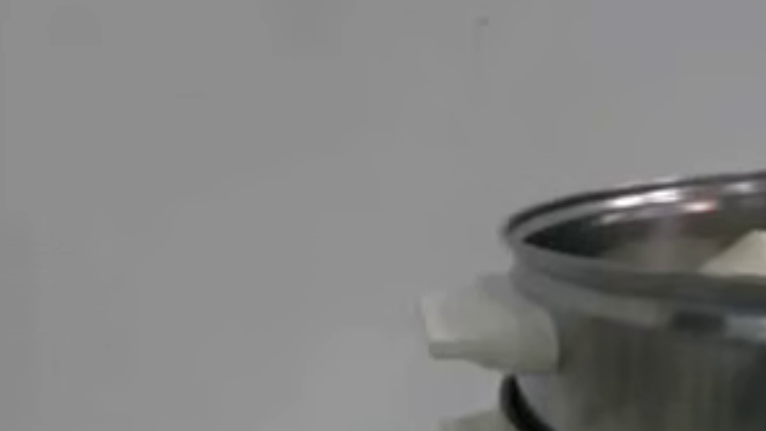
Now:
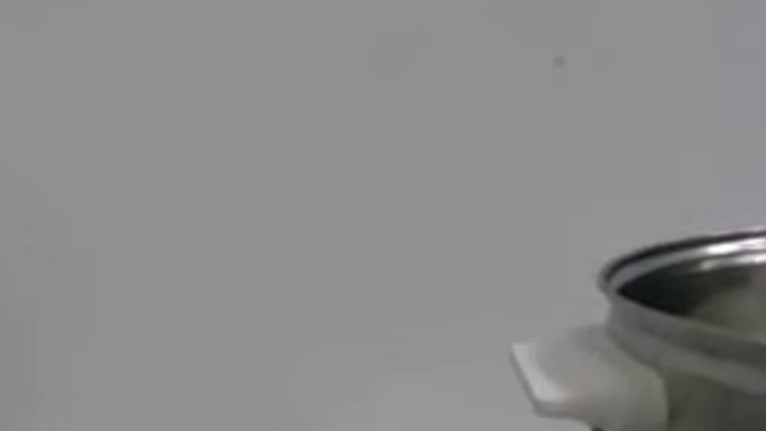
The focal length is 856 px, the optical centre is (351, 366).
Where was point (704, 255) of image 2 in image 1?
[611, 208]
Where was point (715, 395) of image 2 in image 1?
[599, 329]
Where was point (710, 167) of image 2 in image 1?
[637, 127]
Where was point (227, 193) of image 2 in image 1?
[154, 161]
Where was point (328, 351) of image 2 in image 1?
[262, 320]
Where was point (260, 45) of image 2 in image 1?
[183, 9]
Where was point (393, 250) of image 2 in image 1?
[324, 216]
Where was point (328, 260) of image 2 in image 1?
[259, 228]
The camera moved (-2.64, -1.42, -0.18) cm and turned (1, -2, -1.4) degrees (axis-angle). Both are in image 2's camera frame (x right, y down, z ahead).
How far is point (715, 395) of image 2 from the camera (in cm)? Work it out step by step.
Same point in image 1: (599, 329)
Lens distortion: small
With the camera's turn undone = (599, 329) rotated by (-1, 2, 1.4) degrees = (632, 350)
Parallax in x = 632 − 715 = -83 px
Pixels from centre = 632 − 351 = 281 px
Depth = (focal length × move right − pixels from centre × move ahead) / parallax = (856 × (-2.64) − 281 × (-0.18)) / (-83) = (-2259.84 − (-50.58)) / (-83) = -2209.26 / (-83) = 26.6 cm
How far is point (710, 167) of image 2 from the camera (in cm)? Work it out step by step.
Same point in image 1: (637, 127)
Lens distortion: small
With the camera's turn undone = (637, 127) rotated by (-1, 2, 1.4) degrees = (675, 148)
Parallax in x = 675 − 710 = -35 px
Pixels from centre = 675 − 351 = 324 px
Depth = (focal length × move right − pixels from centre × move ahead) / parallax = (856 × (-2.64) − 324 × (-0.18)) / (-35) = (-2259.84 − (-58.32)) / (-35) = -2201.52 / (-35) = 62.9 cm
